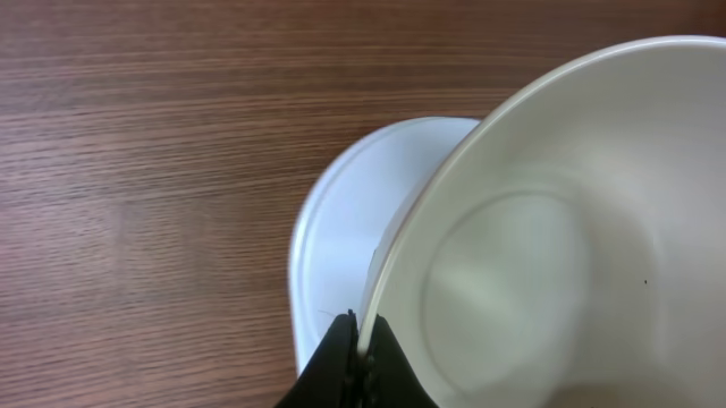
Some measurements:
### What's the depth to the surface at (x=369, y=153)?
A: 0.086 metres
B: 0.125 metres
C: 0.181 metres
C

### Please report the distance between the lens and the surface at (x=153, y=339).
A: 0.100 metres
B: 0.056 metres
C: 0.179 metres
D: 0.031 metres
C

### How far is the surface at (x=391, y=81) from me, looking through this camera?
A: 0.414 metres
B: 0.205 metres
B

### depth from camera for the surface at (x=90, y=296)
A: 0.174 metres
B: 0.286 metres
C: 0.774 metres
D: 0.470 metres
A

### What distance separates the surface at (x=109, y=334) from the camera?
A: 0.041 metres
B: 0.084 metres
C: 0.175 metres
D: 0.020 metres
C

